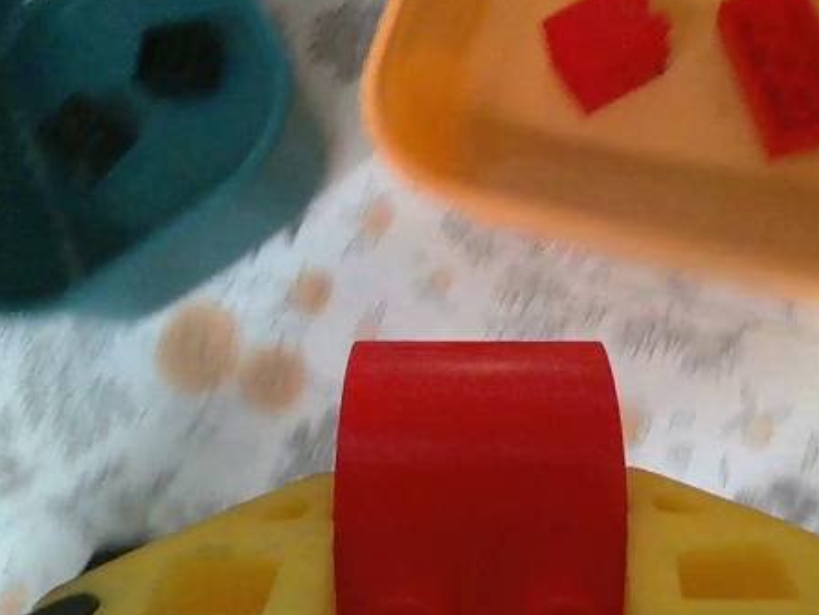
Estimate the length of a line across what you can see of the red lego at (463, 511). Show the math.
Actual span ≈ 2.8 cm
Edges: (335, 511), (627, 511)
Apparent span = 627 − 335 = 292 px
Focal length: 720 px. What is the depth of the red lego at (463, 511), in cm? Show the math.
Depth = focal length × actual span / apparent span = 720 × 2.8 / 292 = 6.9 cm
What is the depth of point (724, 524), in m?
0.074
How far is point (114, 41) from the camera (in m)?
0.381
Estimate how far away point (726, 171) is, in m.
0.280
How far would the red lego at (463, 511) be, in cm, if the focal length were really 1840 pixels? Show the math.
Depth = focal length × actual span / apparent span = 1840 × 2.8 / 292 = 17.6 cm
